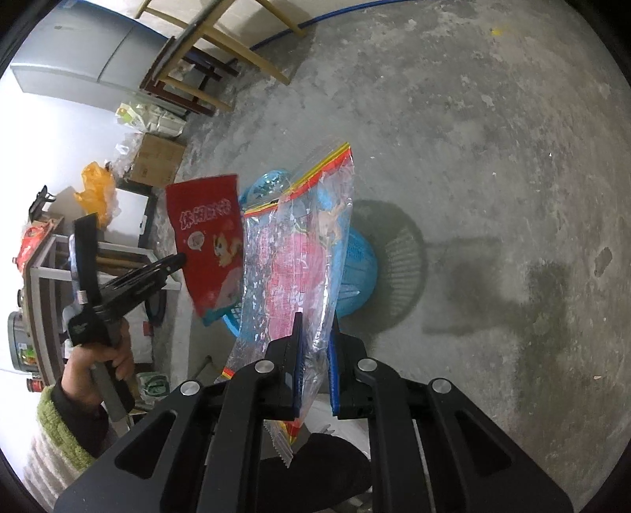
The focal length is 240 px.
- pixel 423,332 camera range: 368 mm
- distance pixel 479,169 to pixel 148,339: 1731 mm
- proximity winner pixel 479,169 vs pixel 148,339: pixel 479,169
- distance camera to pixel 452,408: 51 mm
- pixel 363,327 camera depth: 435 mm
